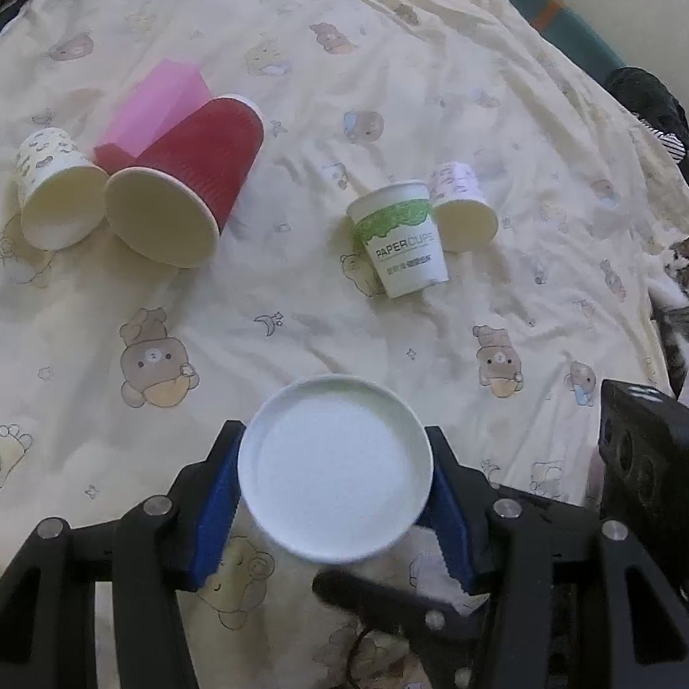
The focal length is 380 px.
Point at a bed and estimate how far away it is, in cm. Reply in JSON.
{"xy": [266, 286], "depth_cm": 27.9}
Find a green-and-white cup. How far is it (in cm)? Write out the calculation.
Position in the image: (401, 240)
Edge pixels: (383, 187), (415, 291)
Size in pixels = sqrt((415 - 383)^2 + (291 - 187)^2) = 109 px
True size ≈ 8.4 cm
Distance = focal length * true size / size in pixels = 380 * 8.4 / 109 = 29.3 cm
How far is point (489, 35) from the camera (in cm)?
56.0
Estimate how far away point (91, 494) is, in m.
0.182
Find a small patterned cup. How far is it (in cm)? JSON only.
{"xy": [51, 196], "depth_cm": 18.1}
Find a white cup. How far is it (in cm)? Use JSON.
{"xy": [336, 470], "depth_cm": 9.8}
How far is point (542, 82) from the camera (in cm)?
54.3
